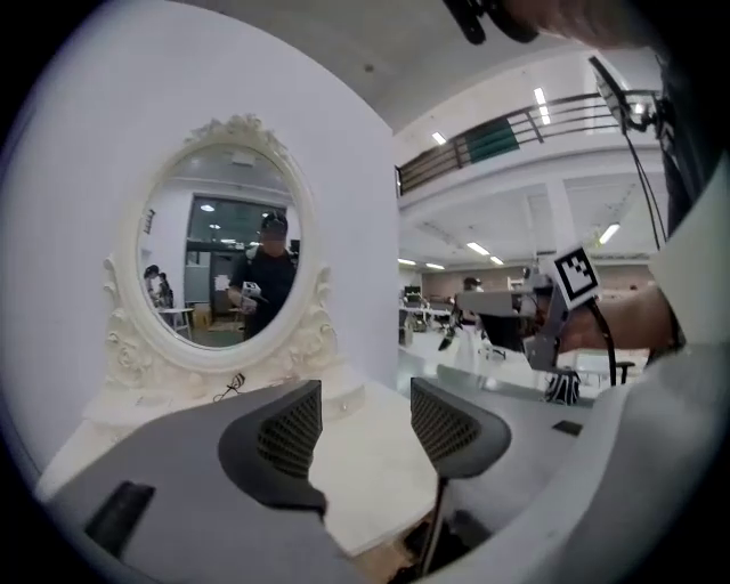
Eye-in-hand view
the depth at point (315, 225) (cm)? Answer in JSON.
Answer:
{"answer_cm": 49.7}
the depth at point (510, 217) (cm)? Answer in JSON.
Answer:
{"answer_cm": 244.3}
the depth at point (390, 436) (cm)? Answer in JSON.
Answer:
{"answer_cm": 33.8}
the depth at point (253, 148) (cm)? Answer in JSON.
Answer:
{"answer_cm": 36.0}
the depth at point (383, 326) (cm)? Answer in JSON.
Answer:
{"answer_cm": 71.8}
